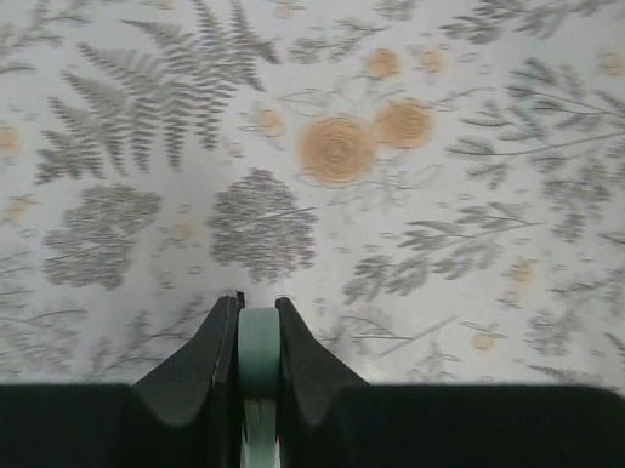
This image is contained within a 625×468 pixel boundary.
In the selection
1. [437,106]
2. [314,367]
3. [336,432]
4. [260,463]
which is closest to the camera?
[336,432]

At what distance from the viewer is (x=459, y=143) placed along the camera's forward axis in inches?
11.63

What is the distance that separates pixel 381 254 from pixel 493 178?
0.074 m

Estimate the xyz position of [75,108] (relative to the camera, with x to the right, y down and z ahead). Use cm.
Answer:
(-13.9, -7.4, 29.5)

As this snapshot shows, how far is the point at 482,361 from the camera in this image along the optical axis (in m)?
0.276

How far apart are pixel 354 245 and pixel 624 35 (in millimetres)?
193

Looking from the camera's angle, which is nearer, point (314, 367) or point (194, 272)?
point (314, 367)

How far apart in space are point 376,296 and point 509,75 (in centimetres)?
14.5

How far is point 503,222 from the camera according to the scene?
0.288 m

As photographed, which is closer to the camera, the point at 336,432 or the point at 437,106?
the point at 336,432

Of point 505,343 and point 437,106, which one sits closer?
point 505,343

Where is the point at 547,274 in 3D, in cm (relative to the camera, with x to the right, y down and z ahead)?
(12.3, 2.1, 28.4)

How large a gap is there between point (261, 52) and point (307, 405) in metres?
0.267

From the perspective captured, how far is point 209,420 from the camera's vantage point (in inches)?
2.79

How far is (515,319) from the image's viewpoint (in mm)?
280

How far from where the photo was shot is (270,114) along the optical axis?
296 millimetres

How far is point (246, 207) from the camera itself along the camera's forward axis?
0.942 ft

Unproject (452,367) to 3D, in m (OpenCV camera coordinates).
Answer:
(0.071, 0.069, 0.275)

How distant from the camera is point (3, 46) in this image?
30.1 centimetres

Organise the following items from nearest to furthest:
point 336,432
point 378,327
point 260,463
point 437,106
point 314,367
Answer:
point 336,432
point 314,367
point 260,463
point 378,327
point 437,106

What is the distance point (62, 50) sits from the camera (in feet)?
0.986

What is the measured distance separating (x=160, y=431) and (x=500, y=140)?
28.6 cm

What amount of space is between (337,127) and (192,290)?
0.397 feet
